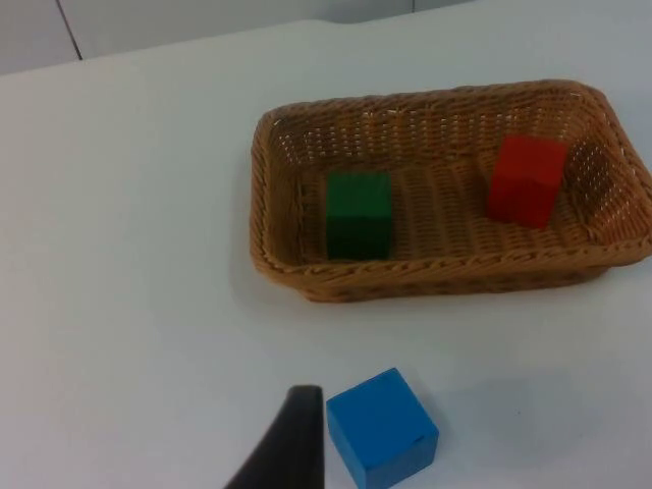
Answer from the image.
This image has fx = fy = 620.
Of the blue cube at pixel 381,427 and the surface at 498,73, the camera is closer to the blue cube at pixel 381,427.
Comparing how far the surface at 325,75 and the surface at 89,238 are from the camera, the farther is the surface at 325,75.
In this photo, of the surface at 3,223 and the surface at 106,463, the one closer to the camera is the surface at 106,463.
The z-distance from the camera to the surface at 221,434 is 16.5 inches.
